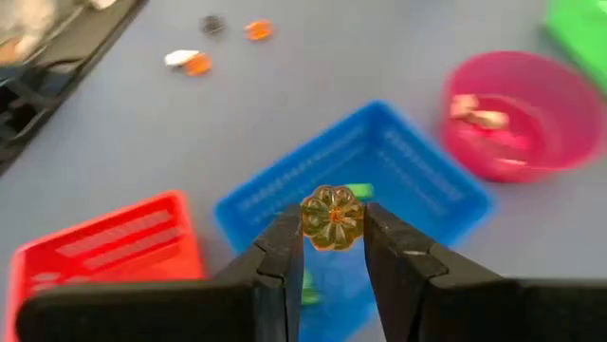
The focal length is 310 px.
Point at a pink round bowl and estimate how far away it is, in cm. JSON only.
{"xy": [517, 113], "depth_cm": 28.6}
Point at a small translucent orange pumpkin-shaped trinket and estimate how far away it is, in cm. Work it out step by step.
Location: (331, 218)
Edges: (332, 186), (332, 250)
Size in the image = 250 - 186 = 64 px
Actual size ~ 2.1 cm
Distance from the camera = focal length * actual size / size in the image = 310 * 2.1 / 64 = 10.2 cm
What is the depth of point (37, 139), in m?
0.32
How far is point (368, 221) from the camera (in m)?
0.09
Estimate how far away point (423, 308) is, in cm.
6.2
